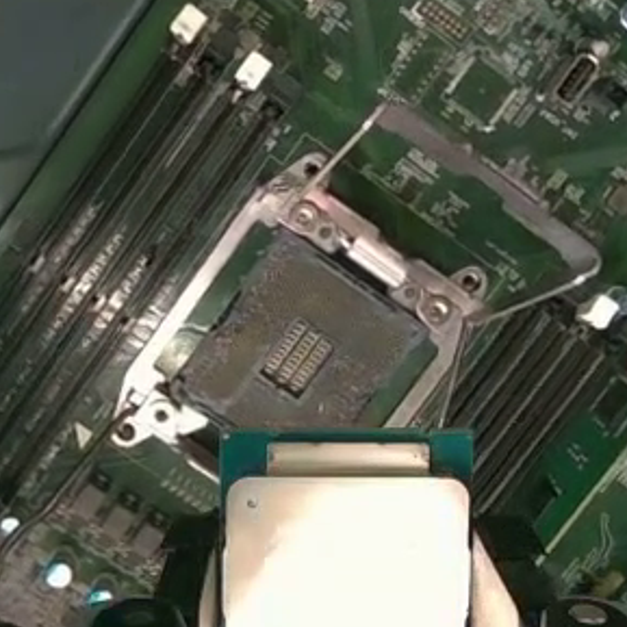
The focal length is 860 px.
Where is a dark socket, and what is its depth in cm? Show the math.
Location: (300, 328)
Edge pixels: (230, 307), (367, 402)
Apparent span = sqrt((367 - 230)**2 + (402 - 307)**2) = 167 px
Actual span ~ 4.9 cm
Depth = focal length * actual span / apparent span = 860 * 4.9 / 167 = 25.2 cm
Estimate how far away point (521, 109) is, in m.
0.246
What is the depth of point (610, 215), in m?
0.251
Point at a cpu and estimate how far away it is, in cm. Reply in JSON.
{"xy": [346, 586], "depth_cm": 14.4}
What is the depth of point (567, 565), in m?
0.264
